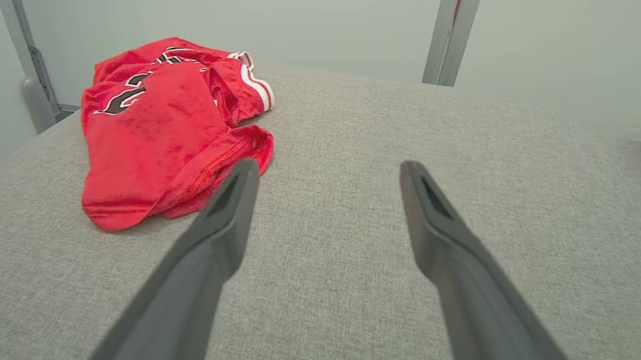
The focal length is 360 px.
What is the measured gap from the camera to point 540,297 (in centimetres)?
21.9

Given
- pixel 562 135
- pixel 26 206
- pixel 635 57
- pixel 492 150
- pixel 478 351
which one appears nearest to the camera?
pixel 478 351

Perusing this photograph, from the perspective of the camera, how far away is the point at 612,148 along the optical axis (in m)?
0.36

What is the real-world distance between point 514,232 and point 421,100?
213mm

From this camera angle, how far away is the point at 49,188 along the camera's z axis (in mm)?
272

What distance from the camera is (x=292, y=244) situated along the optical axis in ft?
0.79

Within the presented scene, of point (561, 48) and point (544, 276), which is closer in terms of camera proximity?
point (544, 276)

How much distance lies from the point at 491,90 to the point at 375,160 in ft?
2.05

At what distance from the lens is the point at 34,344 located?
189 mm

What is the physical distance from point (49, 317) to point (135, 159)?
0.361 ft

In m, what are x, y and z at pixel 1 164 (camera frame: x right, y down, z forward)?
(-0.290, -0.013, 0.311)

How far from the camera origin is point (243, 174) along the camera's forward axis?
0.10 m

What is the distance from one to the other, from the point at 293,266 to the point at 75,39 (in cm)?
97.4

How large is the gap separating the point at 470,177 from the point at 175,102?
9.72 inches

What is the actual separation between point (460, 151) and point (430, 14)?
1.707 ft

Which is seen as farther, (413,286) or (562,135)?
(562,135)

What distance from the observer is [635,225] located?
0.27 metres

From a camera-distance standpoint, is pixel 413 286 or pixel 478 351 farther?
pixel 413 286

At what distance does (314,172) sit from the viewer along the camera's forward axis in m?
0.29

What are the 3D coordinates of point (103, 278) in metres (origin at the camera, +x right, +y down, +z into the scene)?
(-0.131, 0.060, 0.216)

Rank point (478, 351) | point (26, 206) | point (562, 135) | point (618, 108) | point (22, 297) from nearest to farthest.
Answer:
1. point (478, 351)
2. point (22, 297)
3. point (26, 206)
4. point (562, 135)
5. point (618, 108)

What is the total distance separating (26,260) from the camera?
8.76 inches

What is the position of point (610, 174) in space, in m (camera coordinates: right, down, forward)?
(0.262, -0.005, 0.316)
